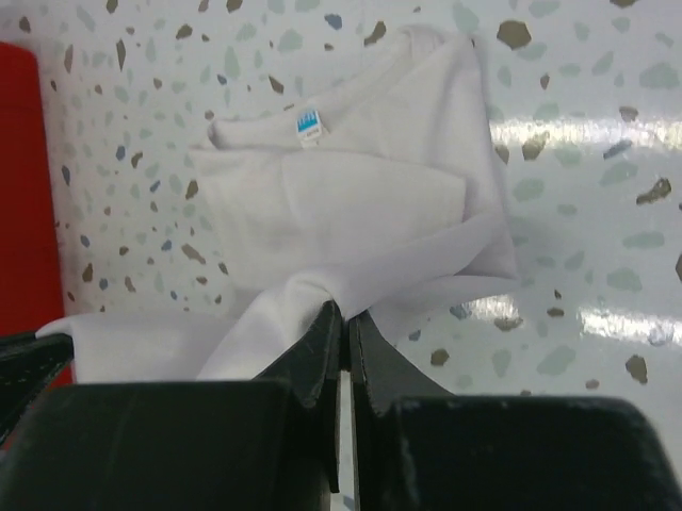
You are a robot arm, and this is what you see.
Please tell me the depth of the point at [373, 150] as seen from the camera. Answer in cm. 30.7 centimeters
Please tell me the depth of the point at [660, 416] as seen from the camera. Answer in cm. 26.5 centimeters
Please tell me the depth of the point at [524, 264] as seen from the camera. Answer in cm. 28.1 centimeters
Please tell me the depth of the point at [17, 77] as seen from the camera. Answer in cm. 41.7 centimeters
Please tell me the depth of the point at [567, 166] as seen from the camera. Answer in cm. 26.1 centimeters
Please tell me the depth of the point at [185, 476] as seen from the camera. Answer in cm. 3.0 centimeters
